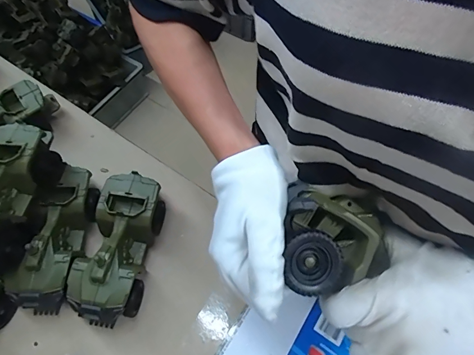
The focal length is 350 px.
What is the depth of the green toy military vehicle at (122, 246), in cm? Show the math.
Opposite edges: (137, 172), (94, 325)
True span ≈ 21.1 cm
Span in the image = sqrt((137 - 94)^2 + (325 - 172)^2) = 159 px
Distance from the camera = focal length * true span / span in the image = 350 * 21.1 / 159 = 46.4 cm
